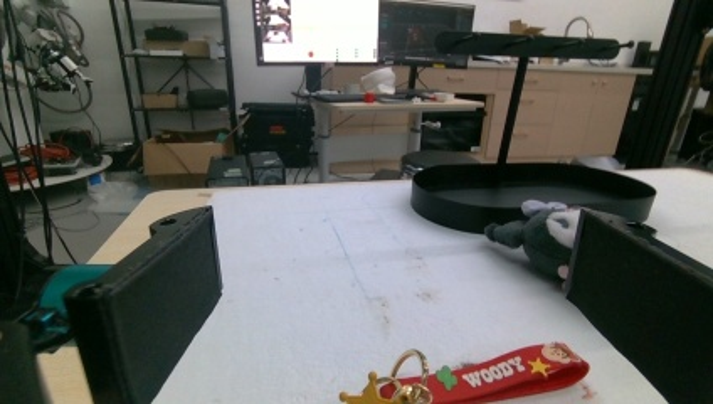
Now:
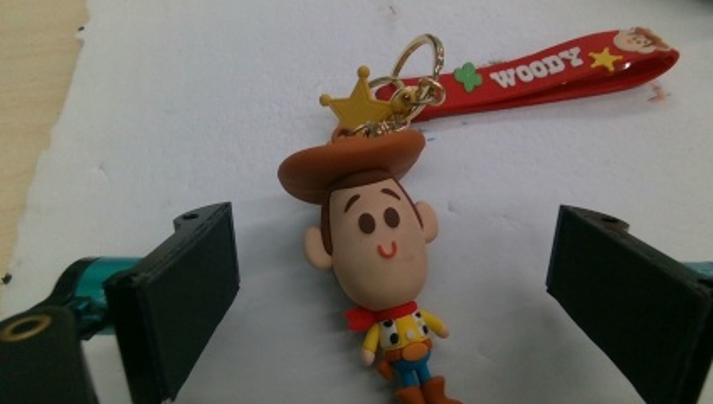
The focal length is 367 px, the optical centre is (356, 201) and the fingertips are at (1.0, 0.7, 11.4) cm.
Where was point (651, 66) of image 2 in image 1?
[573, 372]
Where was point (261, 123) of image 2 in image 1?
out of view
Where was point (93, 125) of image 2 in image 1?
out of view
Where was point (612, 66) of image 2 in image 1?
[545, 372]
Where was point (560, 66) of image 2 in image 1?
[510, 371]
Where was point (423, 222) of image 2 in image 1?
out of view
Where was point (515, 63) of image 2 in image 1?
[478, 366]
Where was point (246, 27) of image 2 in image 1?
[279, 329]
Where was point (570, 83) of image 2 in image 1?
[520, 384]
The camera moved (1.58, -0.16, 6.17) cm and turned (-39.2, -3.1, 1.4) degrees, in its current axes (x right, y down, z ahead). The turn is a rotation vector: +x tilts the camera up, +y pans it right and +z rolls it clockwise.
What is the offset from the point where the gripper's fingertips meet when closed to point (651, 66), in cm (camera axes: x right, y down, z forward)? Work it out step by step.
In image 1: (573, 372)
Lens distortion: small
With the camera's turn undone = (573, 372) rotated by (39.2, 3.1, -1.4) degrees = (587, 104)
Parallax in x = 587 - 651 = -64 px
Pixels from centre = 587 - 356 = 231 px
Depth = (focal length * move right - pixels from centre * move ahead) / parallax = (367 * 1.58 - 231 * 6.17) / (-64) = (579.86 - 1425.27) / (-64) = -845.41 / (-64) = 13.2 cm
Right of the camera: about 10.7 cm
Down from the camera: about -5.0 cm
Offset = (right, down, depth) - fingertips = (10.7, -5.0, 13.2) - (1.0, 0.7, 11.4) = (9.7, -5.7, 1.8) cm
Between the fingers? no
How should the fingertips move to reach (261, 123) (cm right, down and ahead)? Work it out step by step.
In image 1: out of view, so can't triangulate
Depth: about 13.8 cm
Right of the camera = (x - centre x) * depth / focal length = (261 - 356) * 13.8 / 367 = -3.6 cm
Down from the camera = (y - centre y) * depth / focal length = (123 - 201) * 13.8 / 367 = -2.9 cm
Offset = (right, down, depth) - fingertips = (-3.6, -2.9, 13.8) - (1.0, 0.7, 11.4) = (-4.6, -3.6, 2.4) cm
Between the fingers? no
